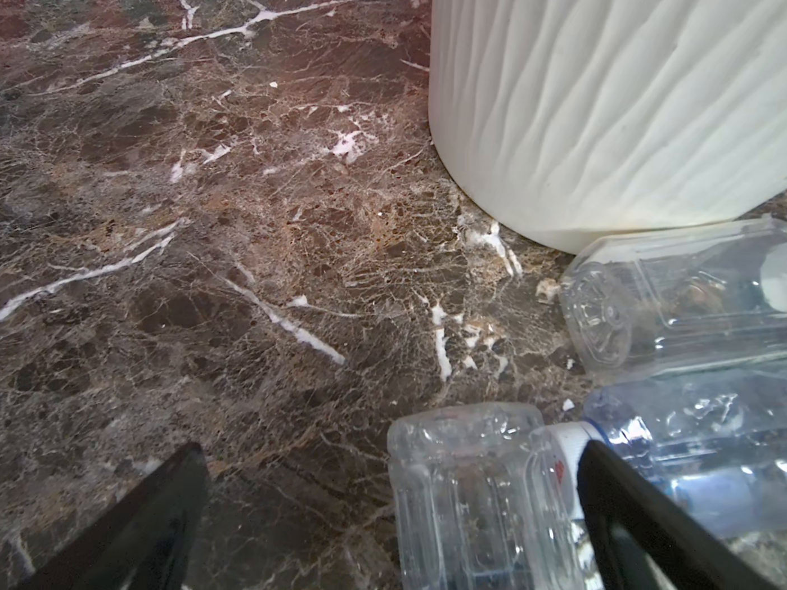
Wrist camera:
(1) how far do I still have to push forward to be even with the bottle at pixel column 723, row 295
Solution: 7.1 cm
(2) Tell me the distance from the camera to the white cap at pixel column 570, row 435.
Solution: 15.1 cm
(3) what's the side-to-side gap from the fingers to the white cap at pixel column 570, row 435
Solution: right 7.4 cm
